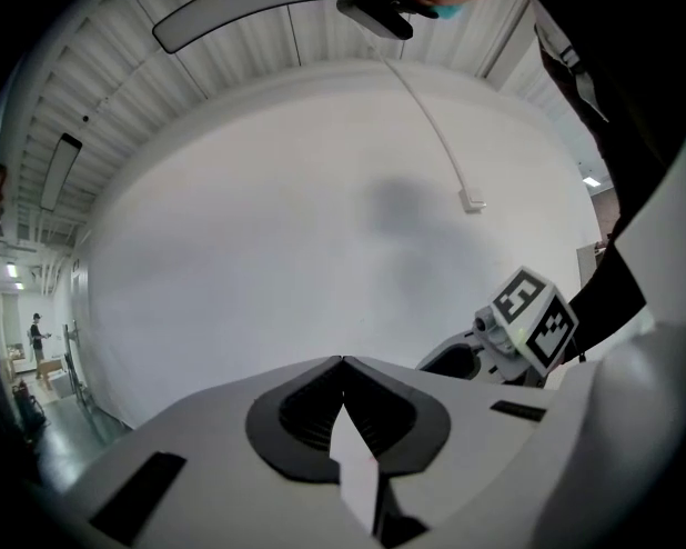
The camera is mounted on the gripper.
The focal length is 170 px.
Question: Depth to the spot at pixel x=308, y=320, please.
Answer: 53.2 cm.

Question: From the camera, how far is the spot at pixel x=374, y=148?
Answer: 57.0 cm.

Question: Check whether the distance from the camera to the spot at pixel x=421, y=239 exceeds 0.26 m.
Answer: Yes.

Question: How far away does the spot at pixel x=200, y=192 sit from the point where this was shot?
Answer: 57.9 cm.

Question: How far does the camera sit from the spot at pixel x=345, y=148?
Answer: 57.2 cm.

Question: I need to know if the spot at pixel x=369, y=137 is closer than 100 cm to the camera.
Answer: Yes.

